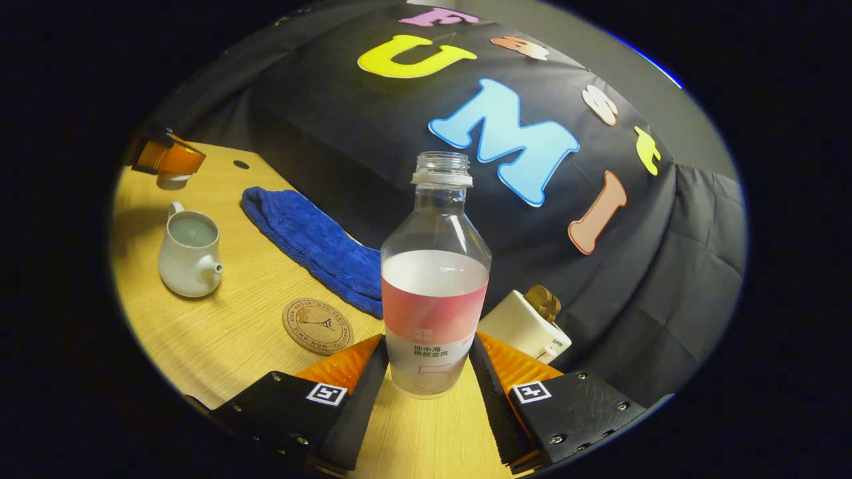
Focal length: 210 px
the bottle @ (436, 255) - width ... 5.0 cm
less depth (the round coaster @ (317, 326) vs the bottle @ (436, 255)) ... the bottle
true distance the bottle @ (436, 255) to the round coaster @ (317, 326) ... 19.5 cm
